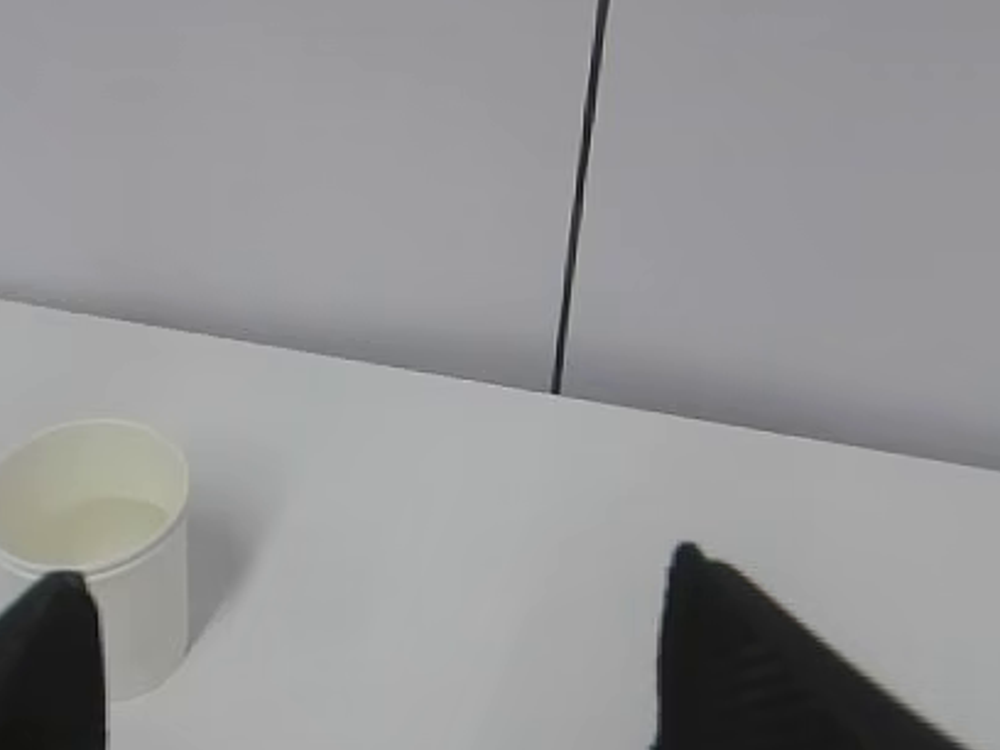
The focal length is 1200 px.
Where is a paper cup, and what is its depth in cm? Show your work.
Location: (87, 501)
Opposite edges: (33, 440), (187, 624)
Size in pixels = √((187 - 33)² + (624 - 440)²) = 240 px
Actual size ≈ 8.9 cm
Distance from the camera = focal length × actual size / size in pixels = 1200 × 8.9 / 240 = 44.5 cm
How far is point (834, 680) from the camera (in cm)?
9.4
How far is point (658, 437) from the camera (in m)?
0.565
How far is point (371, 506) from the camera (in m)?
0.531
